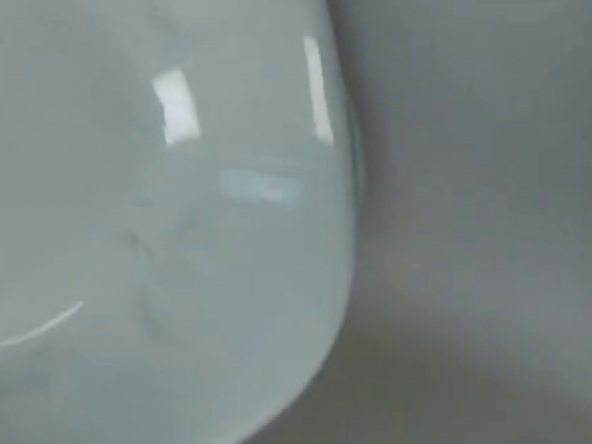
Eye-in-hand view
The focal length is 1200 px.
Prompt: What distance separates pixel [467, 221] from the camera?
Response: 244 mm

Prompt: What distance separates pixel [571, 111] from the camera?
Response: 207 mm

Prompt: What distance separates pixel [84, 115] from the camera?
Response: 230 mm

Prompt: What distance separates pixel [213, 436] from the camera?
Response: 218 mm

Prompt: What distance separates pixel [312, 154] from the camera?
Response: 230 mm

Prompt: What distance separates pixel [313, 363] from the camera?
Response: 218 mm

